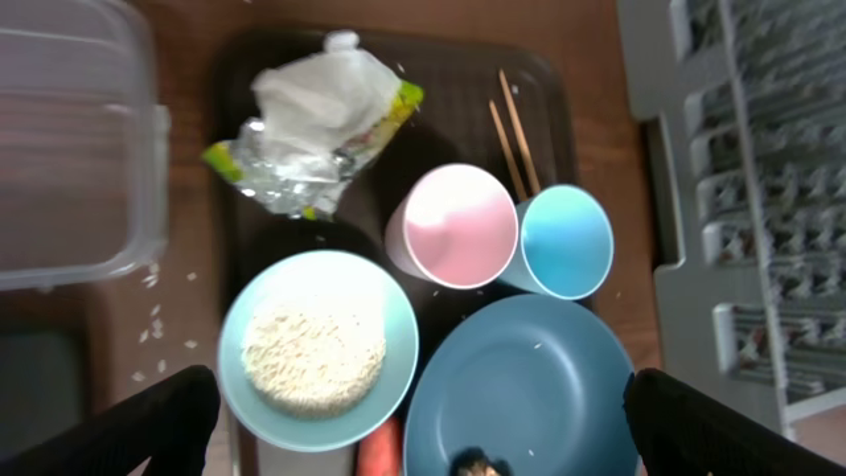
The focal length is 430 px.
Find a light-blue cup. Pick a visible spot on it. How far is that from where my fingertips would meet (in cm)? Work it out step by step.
Where the fingertips would meet: pixel (422, 390), depth ≈ 9.5 cm
Light-blue cup: pixel (559, 266), depth ≈ 32.0 cm
Ahead = object depth - fingertip depth = 32.0 - 9.5 = 22.5 cm
Right of the fingertips ≈ 10.0 cm
Down from the fingertips ≈ -1.3 cm
Distance = √(ahead² + right² + down²) = √(22.5² + 10.0² + (-1.3)²) = 24.7 cm
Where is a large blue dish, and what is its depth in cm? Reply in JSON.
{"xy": [518, 396], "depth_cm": 35.4}
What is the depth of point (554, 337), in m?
0.359
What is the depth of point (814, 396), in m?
0.454
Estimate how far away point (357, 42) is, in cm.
33.3
